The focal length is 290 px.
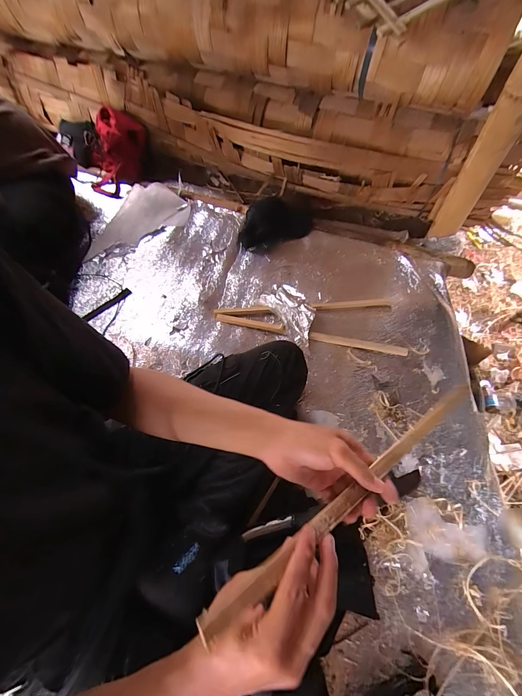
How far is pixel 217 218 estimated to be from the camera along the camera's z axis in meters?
1.06

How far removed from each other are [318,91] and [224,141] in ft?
1.19

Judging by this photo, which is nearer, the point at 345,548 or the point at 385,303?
the point at 345,548

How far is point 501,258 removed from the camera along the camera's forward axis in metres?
2.11

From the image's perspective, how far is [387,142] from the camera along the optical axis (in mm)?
984

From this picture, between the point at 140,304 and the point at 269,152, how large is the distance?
2.126 ft

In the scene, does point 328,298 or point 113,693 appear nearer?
point 113,693

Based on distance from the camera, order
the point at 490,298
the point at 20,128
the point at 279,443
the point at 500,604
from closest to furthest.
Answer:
the point at 279,443, the point at 500,604, the point at 20,128, the point at 490,298

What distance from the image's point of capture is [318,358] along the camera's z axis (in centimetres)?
75.6

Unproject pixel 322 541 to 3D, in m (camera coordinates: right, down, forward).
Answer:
(0.059, 0.183, 0.276)

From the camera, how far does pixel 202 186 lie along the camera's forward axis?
1197 mm

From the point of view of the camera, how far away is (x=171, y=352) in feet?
2.52

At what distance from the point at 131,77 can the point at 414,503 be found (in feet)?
5.13

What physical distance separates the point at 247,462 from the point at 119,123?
139.6 centimetres

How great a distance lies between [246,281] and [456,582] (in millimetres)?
843

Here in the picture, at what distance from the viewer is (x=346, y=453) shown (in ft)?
1.02

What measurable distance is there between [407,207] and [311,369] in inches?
29.40

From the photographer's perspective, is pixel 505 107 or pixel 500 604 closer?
pixel 500 604

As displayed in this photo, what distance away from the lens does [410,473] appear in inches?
24.45

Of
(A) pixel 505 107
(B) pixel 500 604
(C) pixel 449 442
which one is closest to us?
(B) pixel 500 604

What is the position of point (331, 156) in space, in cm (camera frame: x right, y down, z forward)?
(22.1, -60.4, 92.1)

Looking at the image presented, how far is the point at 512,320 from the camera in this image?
1657 millimetres

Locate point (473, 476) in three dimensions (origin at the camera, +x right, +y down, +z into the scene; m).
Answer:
(0.449, 0.272, 0.617)
